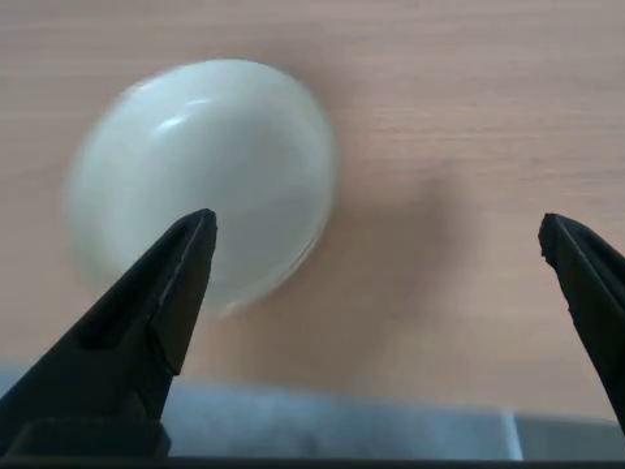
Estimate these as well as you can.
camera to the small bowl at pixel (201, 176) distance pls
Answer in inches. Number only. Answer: 9.7
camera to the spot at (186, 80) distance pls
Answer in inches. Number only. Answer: 9.8
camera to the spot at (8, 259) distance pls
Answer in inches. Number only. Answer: 9.8
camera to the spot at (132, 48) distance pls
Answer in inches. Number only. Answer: 11.8
